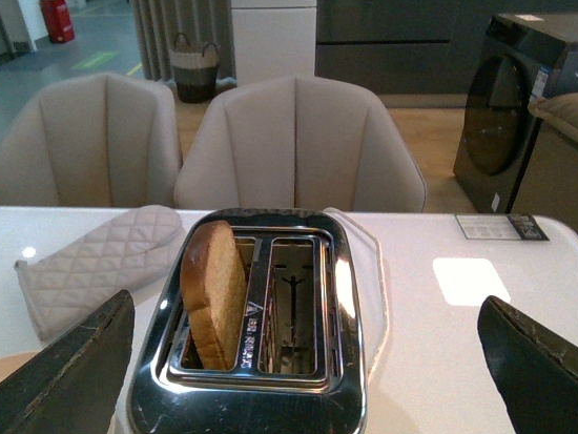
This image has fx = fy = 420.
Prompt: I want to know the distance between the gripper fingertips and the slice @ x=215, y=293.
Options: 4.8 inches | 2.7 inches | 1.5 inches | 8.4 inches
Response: 8.4 inches

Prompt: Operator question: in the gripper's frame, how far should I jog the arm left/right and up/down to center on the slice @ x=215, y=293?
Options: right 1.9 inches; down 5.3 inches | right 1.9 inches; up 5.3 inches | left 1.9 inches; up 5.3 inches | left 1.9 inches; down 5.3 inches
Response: left 1.9 inches; down 5.3 inches

